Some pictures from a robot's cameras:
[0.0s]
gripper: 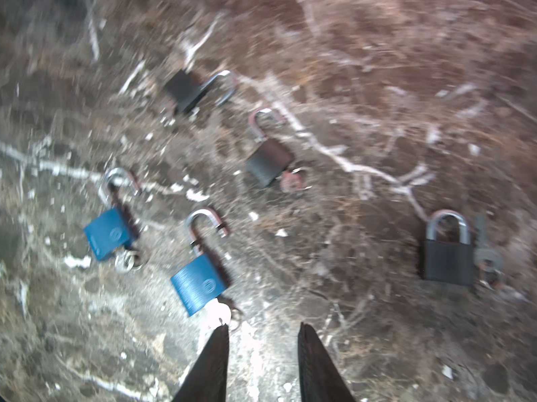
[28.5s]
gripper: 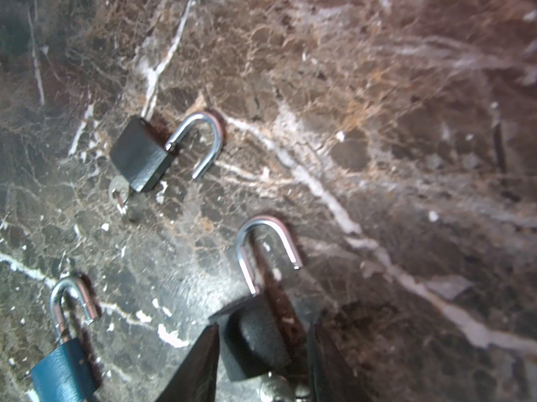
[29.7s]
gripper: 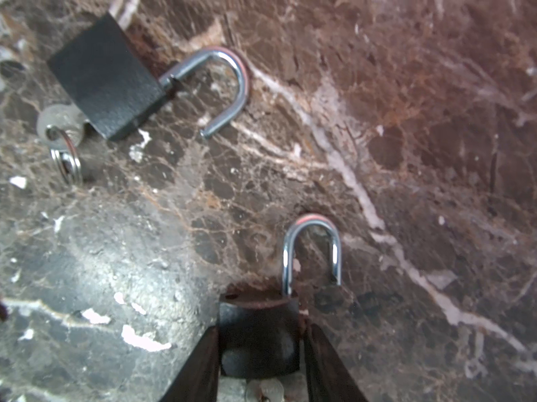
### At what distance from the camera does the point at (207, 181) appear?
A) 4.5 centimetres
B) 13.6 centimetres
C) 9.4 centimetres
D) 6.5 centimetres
C

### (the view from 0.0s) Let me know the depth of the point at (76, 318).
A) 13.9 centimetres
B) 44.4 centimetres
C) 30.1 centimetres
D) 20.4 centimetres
D

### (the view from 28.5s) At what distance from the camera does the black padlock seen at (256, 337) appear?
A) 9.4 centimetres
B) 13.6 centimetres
A

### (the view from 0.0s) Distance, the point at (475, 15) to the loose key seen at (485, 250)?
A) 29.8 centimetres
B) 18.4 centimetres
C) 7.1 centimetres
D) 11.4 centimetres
B

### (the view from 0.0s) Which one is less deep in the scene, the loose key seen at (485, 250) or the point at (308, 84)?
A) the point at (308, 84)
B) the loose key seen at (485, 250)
B

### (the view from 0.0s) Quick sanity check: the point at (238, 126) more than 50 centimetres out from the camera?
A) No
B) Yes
A

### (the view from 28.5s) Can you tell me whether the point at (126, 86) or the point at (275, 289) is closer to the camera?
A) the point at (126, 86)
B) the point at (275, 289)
B

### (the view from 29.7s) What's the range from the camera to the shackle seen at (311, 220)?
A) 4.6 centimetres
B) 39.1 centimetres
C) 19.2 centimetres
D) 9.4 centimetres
D

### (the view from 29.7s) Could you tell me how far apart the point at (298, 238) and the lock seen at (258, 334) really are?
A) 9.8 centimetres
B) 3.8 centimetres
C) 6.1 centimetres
B

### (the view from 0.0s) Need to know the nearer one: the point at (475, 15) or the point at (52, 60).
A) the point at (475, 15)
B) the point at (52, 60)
A

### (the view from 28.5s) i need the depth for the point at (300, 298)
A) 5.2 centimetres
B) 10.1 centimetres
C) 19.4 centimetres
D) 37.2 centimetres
B

